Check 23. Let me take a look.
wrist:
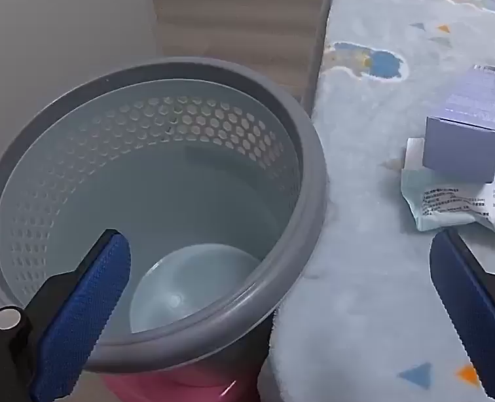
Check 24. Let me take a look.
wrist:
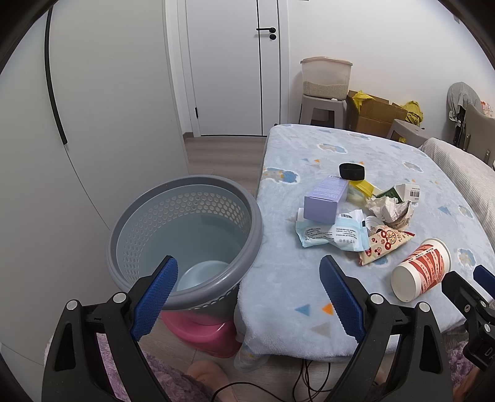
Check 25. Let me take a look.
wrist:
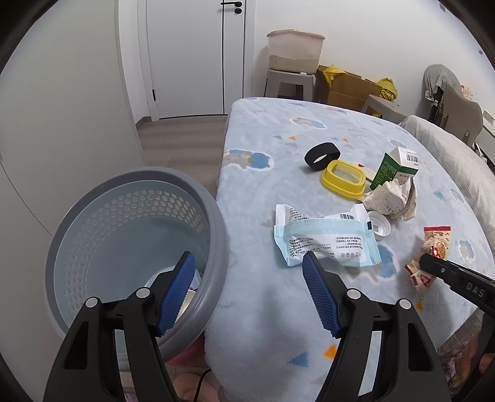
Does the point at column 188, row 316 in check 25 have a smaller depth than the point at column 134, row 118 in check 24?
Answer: yes
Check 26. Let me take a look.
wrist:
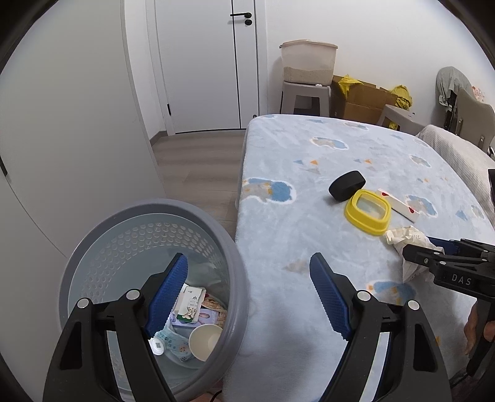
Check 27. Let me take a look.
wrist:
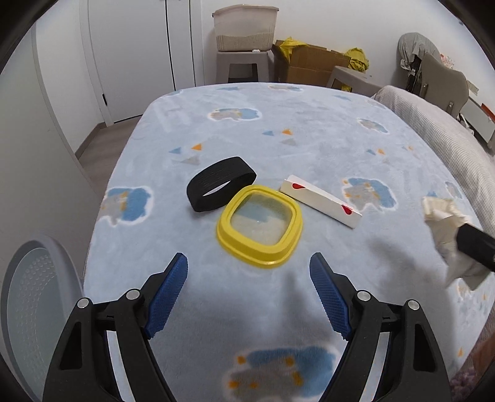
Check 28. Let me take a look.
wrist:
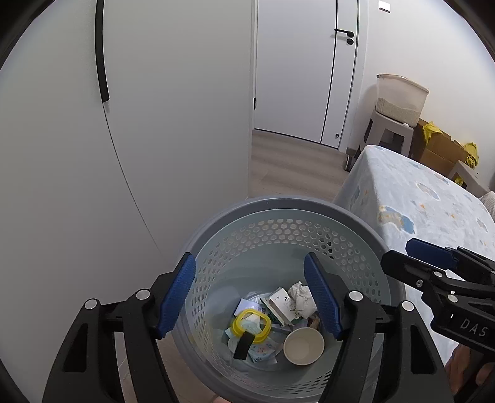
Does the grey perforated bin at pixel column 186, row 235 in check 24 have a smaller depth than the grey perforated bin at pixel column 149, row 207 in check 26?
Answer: no
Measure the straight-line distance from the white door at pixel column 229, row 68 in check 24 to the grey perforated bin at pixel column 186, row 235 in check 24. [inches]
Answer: 58.4
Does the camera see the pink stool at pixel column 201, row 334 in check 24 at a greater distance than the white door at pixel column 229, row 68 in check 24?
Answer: no
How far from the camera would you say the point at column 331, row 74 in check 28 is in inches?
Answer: 43.6
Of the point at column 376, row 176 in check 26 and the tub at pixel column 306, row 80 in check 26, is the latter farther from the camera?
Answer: yes
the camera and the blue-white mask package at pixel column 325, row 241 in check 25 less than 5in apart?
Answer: no
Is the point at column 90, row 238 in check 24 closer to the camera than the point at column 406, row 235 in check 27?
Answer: no
